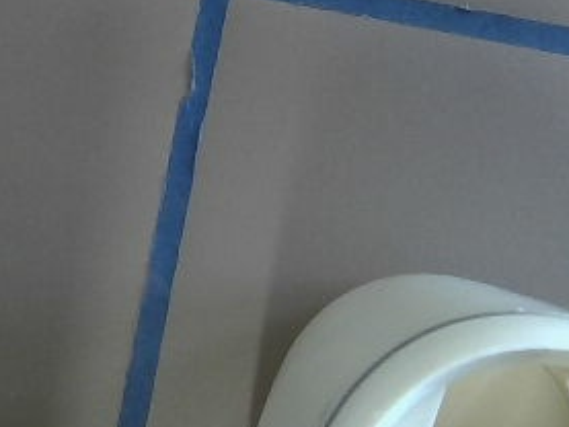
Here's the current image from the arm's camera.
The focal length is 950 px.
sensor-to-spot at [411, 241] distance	0.354 meters
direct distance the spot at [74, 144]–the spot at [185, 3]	0.066 meters
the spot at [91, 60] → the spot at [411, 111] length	0.118 meters
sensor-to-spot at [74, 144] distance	0.339 meters
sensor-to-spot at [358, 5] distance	0.346 meters
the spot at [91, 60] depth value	0.337 meters
